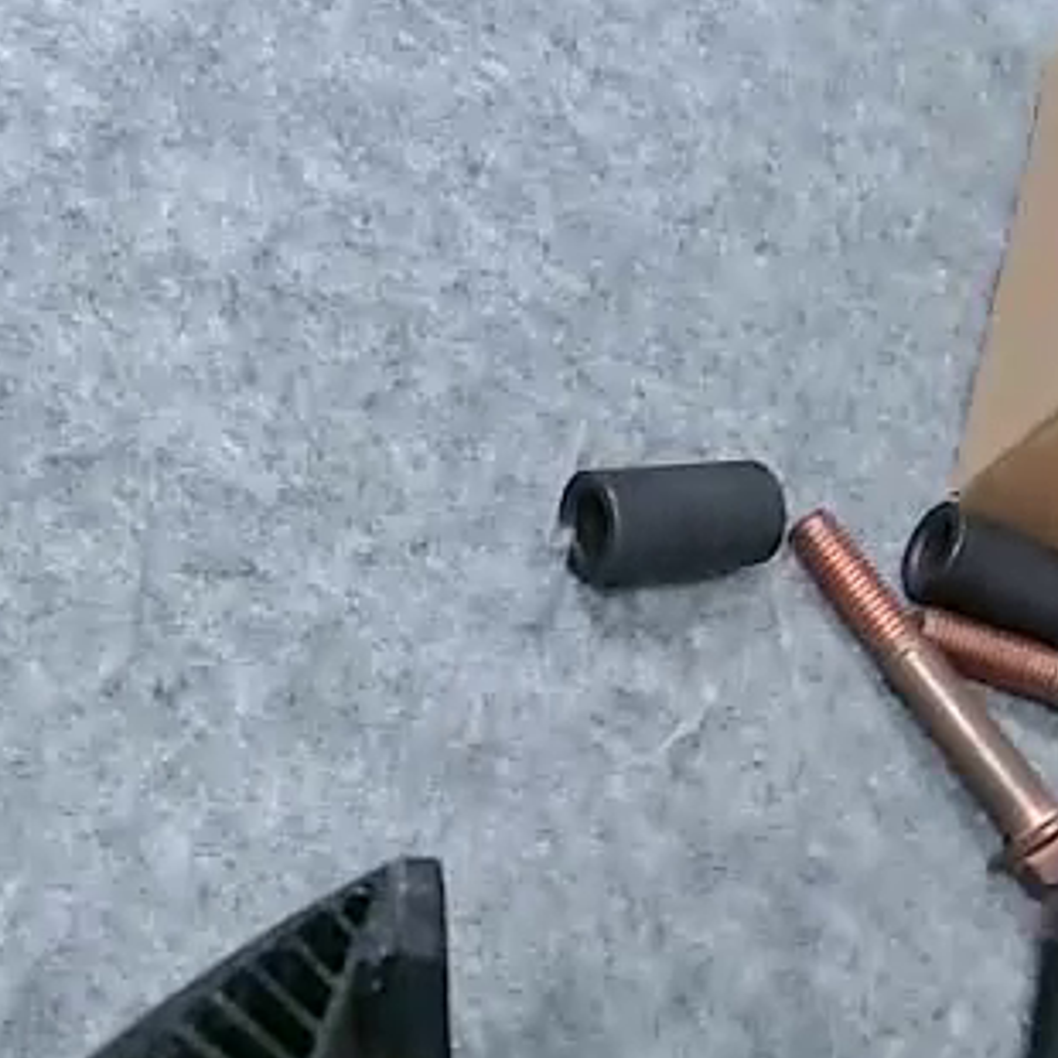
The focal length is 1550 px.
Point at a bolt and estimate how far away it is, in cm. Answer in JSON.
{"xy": [943, 704], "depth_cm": 26.6}
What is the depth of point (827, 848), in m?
0.257
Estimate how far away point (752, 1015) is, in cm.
23.8
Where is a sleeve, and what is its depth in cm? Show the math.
Position in the image: (677, 517)
Edges: (568, 530), (786, 520)
Size in the image = √((786 - 568)² + (530 - 520)²) = 218 px
Actual size ≈ 3.9 cm
Distance = focal length · actual size / size in the image = 1550 · 3.9 / 218 = 27.7 cm
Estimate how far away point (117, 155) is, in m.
0.283
